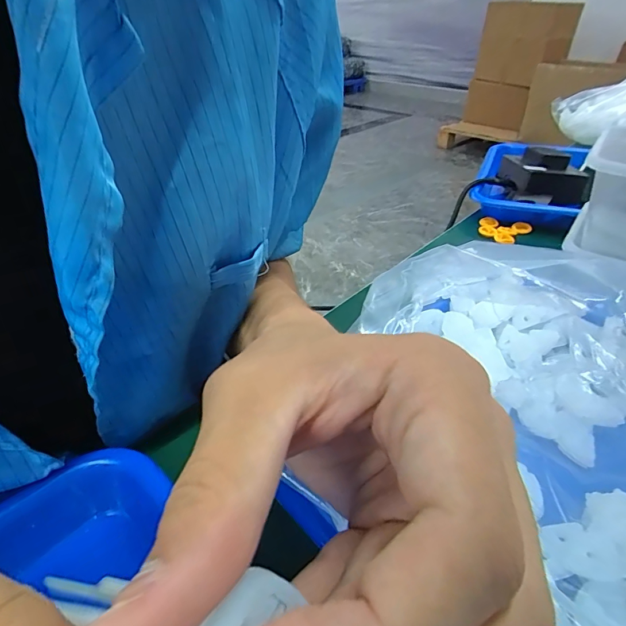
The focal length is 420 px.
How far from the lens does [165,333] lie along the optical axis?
0.200 meters

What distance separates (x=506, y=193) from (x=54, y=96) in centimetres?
48.8

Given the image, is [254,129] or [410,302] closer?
[254,129]

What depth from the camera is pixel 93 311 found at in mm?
154

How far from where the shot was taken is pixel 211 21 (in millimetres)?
160

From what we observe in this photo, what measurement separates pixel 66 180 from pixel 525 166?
481 mm

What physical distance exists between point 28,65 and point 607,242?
0.306 metres

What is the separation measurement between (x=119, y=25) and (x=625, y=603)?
10.60 inches

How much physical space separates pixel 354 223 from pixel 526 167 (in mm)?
1554

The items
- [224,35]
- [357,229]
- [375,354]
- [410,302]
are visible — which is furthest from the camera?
[357,229]

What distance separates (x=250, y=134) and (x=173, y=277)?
7.2 cm

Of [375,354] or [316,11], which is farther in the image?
[316,11]

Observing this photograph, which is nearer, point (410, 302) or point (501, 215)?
point (410, 302)

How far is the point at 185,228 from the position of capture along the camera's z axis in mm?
182

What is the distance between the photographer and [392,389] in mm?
99

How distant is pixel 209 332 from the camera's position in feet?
0.769

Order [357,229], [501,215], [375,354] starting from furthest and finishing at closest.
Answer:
[357,229], [501,215], [375,354]

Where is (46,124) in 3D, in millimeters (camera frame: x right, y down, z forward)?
(-77, -54, 122)

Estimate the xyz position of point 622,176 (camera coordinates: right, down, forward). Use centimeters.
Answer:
(17.5, -7.7, 23.6)

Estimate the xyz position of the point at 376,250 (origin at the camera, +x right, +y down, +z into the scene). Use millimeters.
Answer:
(271, -264, 1793)

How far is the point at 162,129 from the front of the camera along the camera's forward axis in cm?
16.6

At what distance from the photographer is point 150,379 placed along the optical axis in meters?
0.211

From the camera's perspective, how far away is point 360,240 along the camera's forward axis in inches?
73.05
